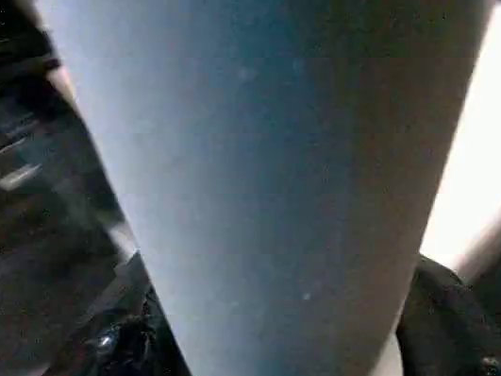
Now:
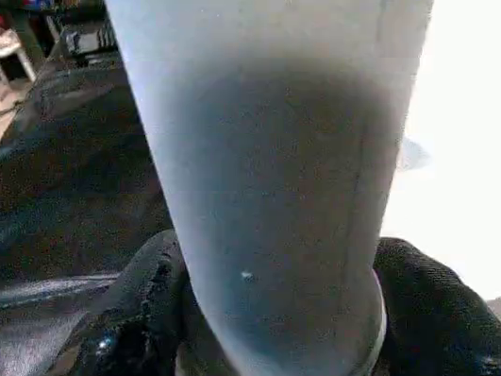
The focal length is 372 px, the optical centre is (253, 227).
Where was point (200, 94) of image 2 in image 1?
moved
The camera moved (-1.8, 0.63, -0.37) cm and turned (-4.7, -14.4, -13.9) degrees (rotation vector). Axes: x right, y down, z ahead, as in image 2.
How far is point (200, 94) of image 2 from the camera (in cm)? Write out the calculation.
In image 1: it moved, so can't triangulate
Estimated depth ~ 4.5 cm
